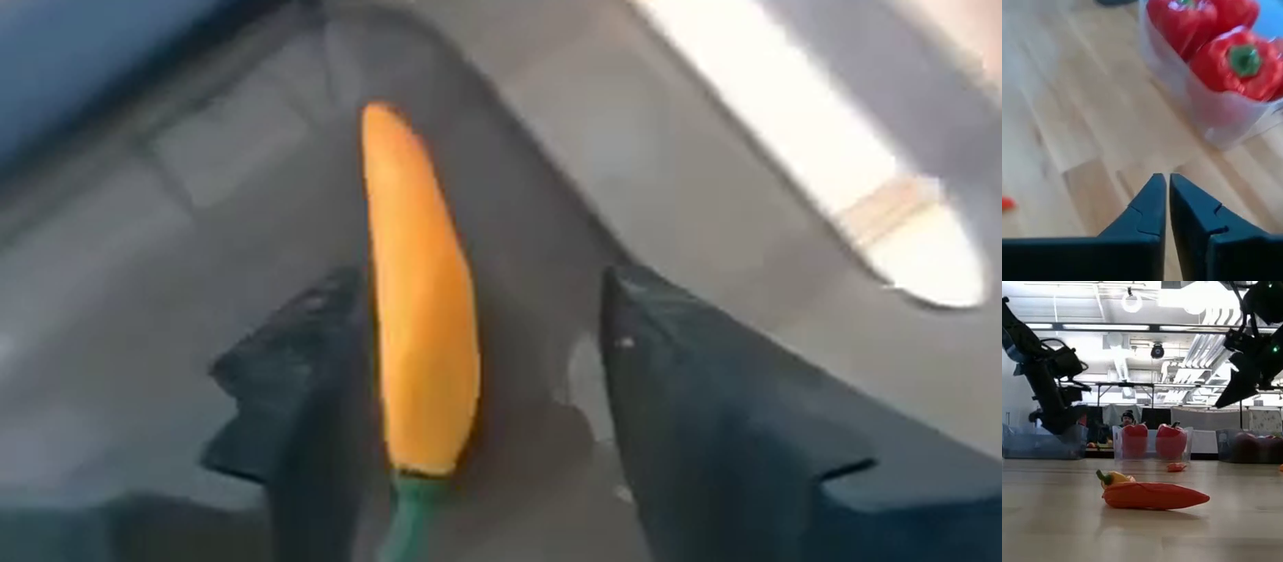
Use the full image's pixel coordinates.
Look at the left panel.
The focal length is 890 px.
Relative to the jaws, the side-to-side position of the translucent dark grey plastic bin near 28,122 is 7.2 cm left.
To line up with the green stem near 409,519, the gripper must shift left.
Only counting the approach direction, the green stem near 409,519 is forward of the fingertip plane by 1.1 cm.
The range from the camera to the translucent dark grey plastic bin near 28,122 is 14.1 cm.
